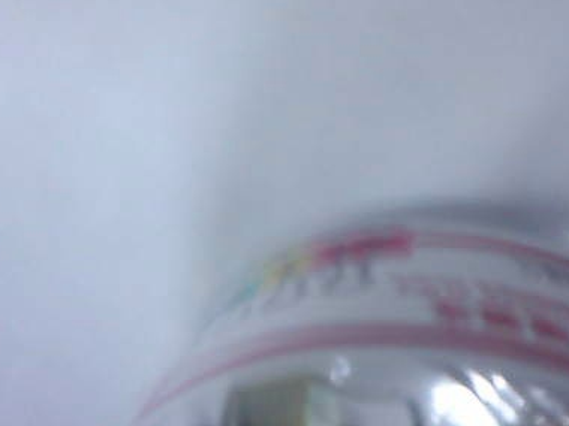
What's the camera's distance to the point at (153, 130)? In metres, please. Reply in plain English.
The z-distance from the camera to the point at (153, 130) is 0.115 m.
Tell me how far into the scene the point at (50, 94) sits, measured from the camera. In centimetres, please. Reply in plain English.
From where the picture was taken, the point at (50, 94) is about 11.8 cm away.
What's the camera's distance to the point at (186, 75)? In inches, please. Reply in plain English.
Looking through the camera, the point at (186, 75) is about 4.3 in away.
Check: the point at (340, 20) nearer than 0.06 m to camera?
no
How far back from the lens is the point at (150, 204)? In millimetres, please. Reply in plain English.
In camera coordinates, the point at (150, 204) has a depth of 120 mm.
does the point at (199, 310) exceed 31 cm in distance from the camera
no
